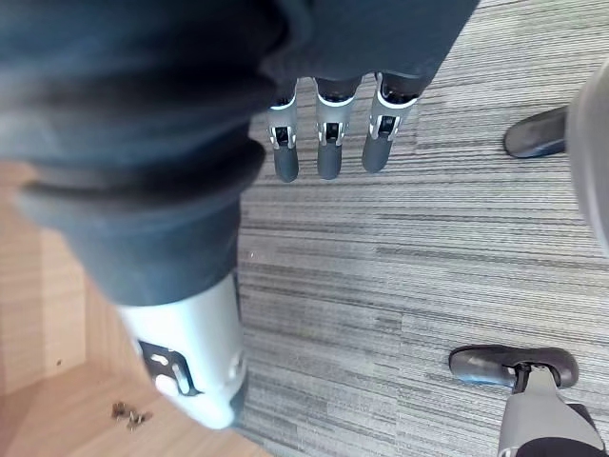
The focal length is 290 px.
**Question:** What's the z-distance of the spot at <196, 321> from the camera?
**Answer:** The spot at <196, 321> sits about 7.3 cm away.

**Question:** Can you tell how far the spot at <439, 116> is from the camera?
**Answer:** The spot at <439, 116> sits about 53.6 cm away.

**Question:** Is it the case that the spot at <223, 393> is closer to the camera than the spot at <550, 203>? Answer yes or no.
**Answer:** yes

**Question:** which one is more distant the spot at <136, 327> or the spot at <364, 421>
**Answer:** The more distant is the spot at <364, 421>.

